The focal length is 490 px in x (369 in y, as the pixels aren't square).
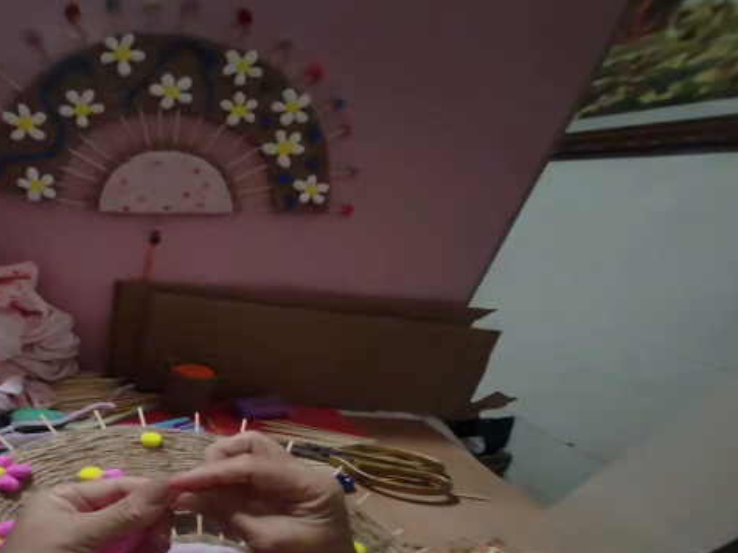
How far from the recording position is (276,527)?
8.16 inches

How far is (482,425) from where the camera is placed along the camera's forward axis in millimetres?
1934

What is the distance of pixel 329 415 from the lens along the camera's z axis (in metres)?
0.616

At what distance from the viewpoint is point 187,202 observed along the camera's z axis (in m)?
0.554

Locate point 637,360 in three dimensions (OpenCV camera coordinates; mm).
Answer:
(676, 322, 1639)

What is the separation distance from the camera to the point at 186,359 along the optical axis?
53.9 centimetres

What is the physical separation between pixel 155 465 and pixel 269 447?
0.392 ft

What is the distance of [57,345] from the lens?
482mm

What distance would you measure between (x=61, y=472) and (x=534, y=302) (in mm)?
1819

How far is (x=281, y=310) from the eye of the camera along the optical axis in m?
0.643

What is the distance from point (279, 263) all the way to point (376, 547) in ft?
1.391

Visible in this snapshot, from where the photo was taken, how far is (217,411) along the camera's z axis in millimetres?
552

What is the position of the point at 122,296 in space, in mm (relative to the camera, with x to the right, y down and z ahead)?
(-283, 14, 557)

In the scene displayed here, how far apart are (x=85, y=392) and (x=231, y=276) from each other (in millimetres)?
262

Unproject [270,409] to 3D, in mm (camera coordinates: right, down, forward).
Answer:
(-102, 202, 572)

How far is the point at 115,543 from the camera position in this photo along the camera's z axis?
17.5 cm
